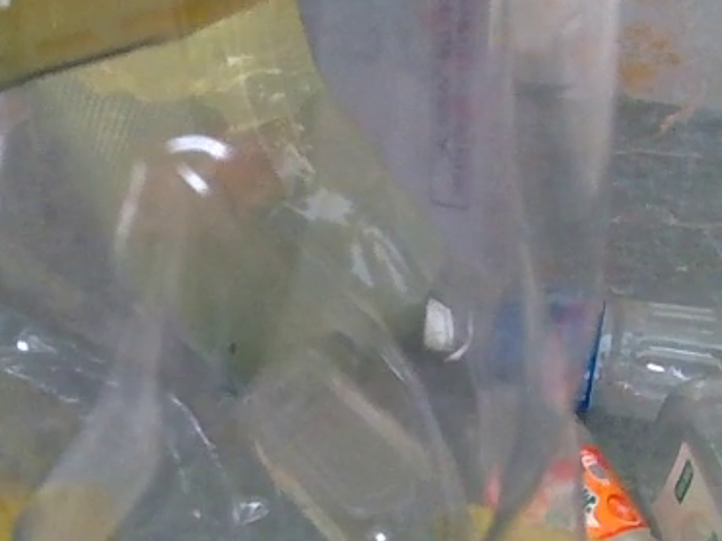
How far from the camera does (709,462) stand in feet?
1.02

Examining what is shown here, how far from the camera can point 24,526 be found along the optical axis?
77 mm

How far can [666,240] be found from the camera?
1.653 ft

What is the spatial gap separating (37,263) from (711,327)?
0.31 metres

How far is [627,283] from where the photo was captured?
19.00 inches

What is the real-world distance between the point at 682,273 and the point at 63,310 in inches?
15.73

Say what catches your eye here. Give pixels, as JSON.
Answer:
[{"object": "crumpled clear bottle", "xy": [213, 236]}]

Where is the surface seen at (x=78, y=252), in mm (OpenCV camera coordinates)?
(-75, -5, 196)

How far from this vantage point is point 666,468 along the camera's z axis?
347 mm

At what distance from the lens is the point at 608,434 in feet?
1.36

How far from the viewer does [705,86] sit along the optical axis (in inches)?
22.91

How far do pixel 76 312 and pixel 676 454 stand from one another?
0.852 ft

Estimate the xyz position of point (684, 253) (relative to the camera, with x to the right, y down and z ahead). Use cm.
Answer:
(19.9, -1.1, 49.5)

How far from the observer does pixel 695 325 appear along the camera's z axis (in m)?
0.38

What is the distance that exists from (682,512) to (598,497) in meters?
0.04
